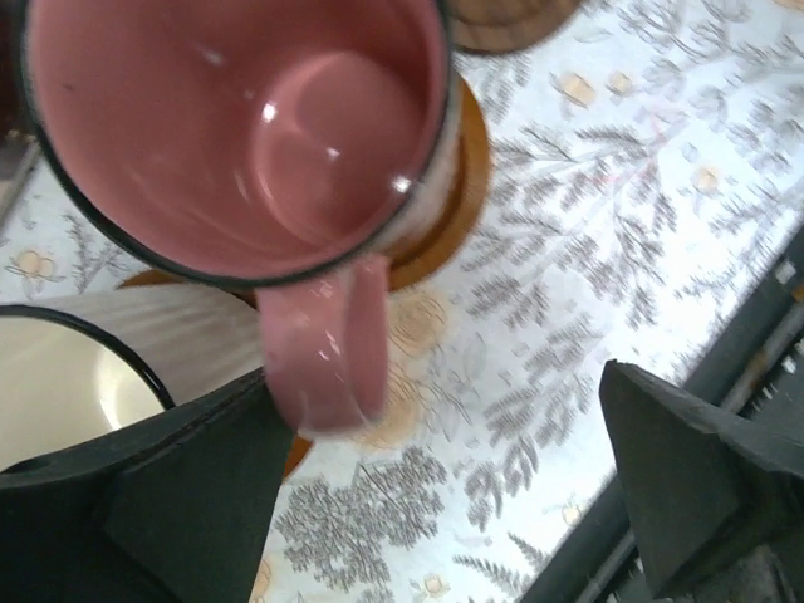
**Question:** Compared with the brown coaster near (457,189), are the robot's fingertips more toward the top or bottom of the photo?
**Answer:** The robot's fingertips are nearer the bottom of the photo than the brown coaster near (457,189).

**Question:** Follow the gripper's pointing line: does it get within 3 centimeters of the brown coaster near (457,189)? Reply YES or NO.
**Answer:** YES

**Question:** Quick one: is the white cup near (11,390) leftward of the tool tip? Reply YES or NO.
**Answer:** YES

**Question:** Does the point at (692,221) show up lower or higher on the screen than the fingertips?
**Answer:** In the image, the point at (692,221) appears higher than the fingertips.

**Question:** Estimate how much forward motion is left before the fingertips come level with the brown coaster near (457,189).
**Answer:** 0.098 meters or so.

